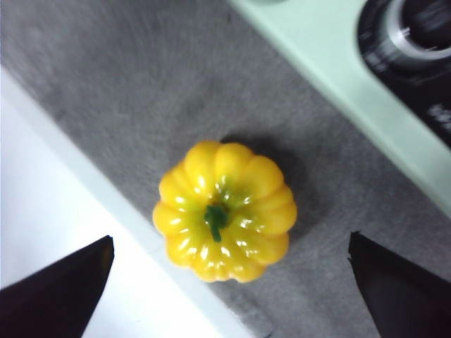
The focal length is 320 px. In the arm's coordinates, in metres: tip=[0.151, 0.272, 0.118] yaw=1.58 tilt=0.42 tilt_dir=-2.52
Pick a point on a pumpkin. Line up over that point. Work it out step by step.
Pumpkin: at (224, 210)
Where the gripper would land: (253, 222)
Offset right in the picture: about -0.016 m
Offset up in the picture: about 0.005 m
Picture right, in the arm's axes = (cos(yaw), sin(yaw)) = (cos(1.58), sin(1.58)) = (-0.009, 1.000)
Picture up, in the arm's axes = (-sin(yaw), cos(yaw)) = (-1.000, -0.009)
Move = offset right * picture right + offset up * picture up = -0.016 * (-0.009, 1.000) + 0.005 * (-1.000, -0.009) = (-0.005, -0.016) m
Goal = tip + move = (0.151, 0.272) + (-0.005, -0.016) = (0.146, 0.256) m
Distance to move = sqrt((-0.005)^2 + (-0.016)^2) = 0.017 m
Already lined up (within 0.02 m)? 0.017 < 0.02, so yes
